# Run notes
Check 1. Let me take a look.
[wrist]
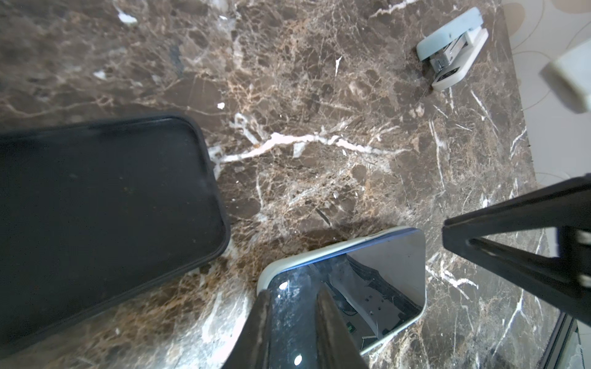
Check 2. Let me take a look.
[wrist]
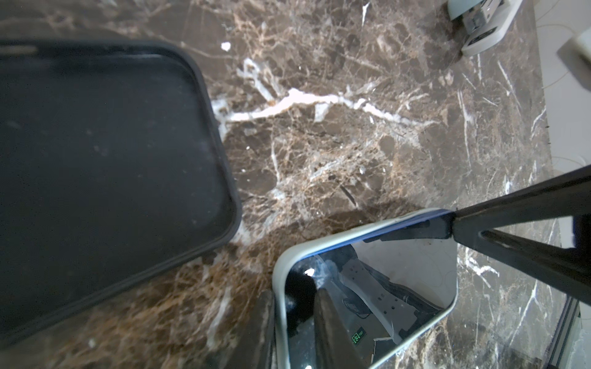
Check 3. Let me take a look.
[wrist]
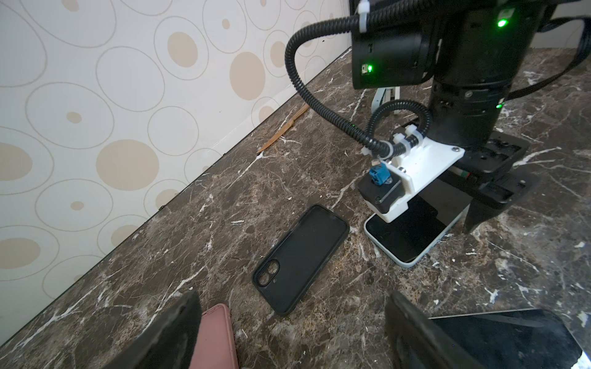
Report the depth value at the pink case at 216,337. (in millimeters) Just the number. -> 268
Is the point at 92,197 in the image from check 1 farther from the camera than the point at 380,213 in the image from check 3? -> no
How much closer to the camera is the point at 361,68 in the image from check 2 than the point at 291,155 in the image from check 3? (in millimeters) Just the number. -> 311
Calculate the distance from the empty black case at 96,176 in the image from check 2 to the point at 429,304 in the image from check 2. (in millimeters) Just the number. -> 202
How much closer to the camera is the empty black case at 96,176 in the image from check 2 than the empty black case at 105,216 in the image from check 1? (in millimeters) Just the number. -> 24
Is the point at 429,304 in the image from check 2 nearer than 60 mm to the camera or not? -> no
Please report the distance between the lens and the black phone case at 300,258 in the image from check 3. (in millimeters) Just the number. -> 299
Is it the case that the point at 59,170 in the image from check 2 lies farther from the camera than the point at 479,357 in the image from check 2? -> no
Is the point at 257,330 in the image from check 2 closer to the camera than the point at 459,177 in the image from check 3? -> yes
